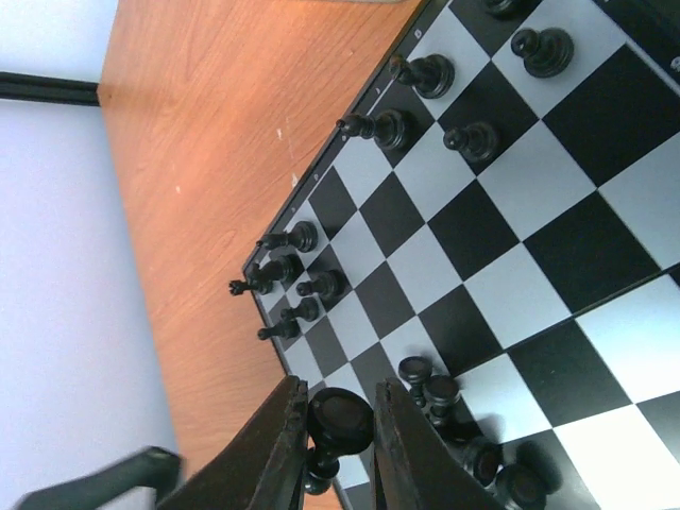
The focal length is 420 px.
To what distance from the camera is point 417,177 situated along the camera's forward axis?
18.9 cm

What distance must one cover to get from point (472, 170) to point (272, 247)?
0.390ft

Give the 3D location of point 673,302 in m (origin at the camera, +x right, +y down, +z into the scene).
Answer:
(0.101, 0.015, 0.124)

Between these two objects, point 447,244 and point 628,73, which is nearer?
point 628,73

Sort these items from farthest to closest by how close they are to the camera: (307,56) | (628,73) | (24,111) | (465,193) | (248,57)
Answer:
(24,111), (248,57), (307,56), (465,193), (628,73)

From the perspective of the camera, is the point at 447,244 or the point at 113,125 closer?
the point at 447,244

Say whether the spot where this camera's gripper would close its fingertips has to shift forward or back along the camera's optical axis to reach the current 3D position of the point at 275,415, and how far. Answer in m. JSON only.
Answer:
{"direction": "back", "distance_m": 0.027}

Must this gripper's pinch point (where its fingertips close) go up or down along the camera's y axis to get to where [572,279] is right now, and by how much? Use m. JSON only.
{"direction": "up", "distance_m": 0.023}

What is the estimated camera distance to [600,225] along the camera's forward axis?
0.136 m

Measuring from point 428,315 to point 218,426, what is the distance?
0.349 metres

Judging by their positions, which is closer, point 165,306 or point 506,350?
point 506,350

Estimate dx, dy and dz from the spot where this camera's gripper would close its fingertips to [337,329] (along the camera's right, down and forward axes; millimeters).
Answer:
(-3, 13, 151)

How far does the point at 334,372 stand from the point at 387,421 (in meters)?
0.192

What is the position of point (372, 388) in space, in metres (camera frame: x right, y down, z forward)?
(0.018, 0.075, 0.231)

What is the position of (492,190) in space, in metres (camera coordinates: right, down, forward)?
(0.060, -0.025, 0.163)

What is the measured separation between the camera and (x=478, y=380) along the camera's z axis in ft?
0.585

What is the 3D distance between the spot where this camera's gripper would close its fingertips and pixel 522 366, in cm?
9.8

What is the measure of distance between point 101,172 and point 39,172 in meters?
0.085

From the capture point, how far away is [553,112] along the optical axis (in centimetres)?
14.3

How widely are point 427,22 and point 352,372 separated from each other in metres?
0.183

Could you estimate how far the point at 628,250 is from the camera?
0.431ft

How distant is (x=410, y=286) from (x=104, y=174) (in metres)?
0.667

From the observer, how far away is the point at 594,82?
5.22 inches

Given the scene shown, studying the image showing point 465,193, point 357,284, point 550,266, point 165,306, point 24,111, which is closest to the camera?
point 550,266

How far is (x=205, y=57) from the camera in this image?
36.8 centimetres

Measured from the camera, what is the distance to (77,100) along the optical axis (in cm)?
69.6

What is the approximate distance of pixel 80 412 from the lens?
1.838ft
